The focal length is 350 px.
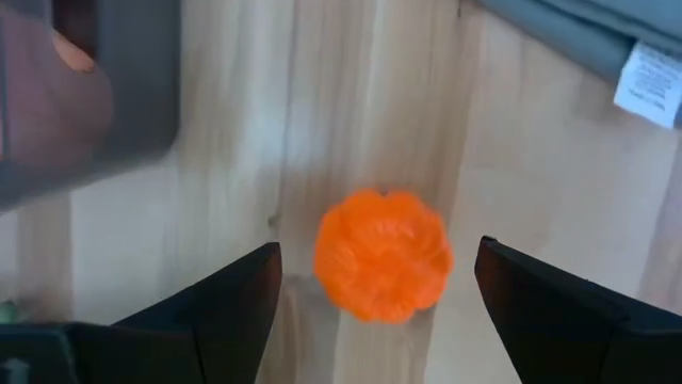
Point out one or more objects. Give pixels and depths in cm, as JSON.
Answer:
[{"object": "orange", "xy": [385, 256], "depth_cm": 11.5}]

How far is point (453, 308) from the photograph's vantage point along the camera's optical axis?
0.16 metres

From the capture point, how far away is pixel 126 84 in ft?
0.37

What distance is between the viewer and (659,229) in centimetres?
14.7

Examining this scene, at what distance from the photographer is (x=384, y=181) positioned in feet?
0.49

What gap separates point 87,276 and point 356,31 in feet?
0.56

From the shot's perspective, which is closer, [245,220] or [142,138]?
[142,138]

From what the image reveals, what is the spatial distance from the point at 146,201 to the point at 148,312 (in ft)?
0.36

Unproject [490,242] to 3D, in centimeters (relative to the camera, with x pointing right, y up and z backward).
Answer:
(4.3, -1.4, -10.2)

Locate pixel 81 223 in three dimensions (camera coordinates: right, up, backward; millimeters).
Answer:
(-124, -13, -162)

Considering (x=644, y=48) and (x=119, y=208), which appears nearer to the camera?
(x=644, y=48)

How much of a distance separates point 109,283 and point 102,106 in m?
0.10

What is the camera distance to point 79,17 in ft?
0.45

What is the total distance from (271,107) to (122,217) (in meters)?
0.09

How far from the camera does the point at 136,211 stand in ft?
0.52

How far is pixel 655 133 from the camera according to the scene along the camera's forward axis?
14.1cm

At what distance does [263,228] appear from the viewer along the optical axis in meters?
0.16
